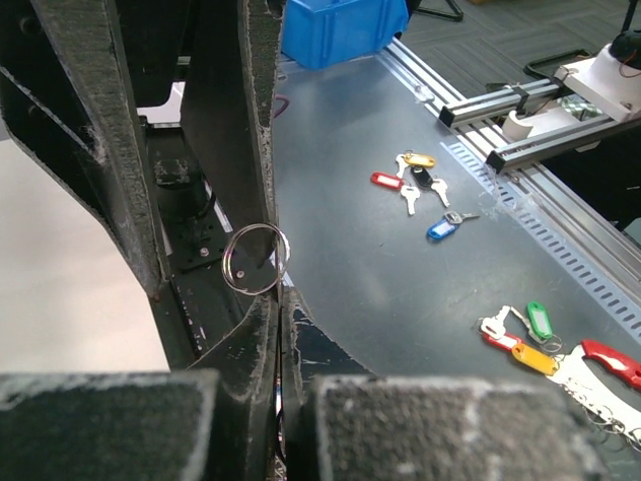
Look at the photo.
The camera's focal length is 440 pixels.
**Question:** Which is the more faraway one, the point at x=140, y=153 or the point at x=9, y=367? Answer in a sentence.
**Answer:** When the point at x=140, y=153 and the point at x=9, y=367 are compared by camera distance, the farther is the point at x=9, y=367.

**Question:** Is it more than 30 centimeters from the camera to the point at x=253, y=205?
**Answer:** no

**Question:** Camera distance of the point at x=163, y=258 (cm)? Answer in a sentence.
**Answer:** The depth at the point at x=163, y=258 is 12.0 centimeters.

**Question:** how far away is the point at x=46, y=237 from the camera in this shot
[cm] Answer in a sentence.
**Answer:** The camera sees the point at x=46, y=237 at a depth of 52.7 centimeters.

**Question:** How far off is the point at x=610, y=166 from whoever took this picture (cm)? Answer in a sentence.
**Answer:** The point at x=610, y=166 is at a depth of 83.4 centimeters.

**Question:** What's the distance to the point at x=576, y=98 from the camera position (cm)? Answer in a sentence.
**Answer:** The z-distance from the camera to the point at x=576, y=98 is 81.1 centimeters.

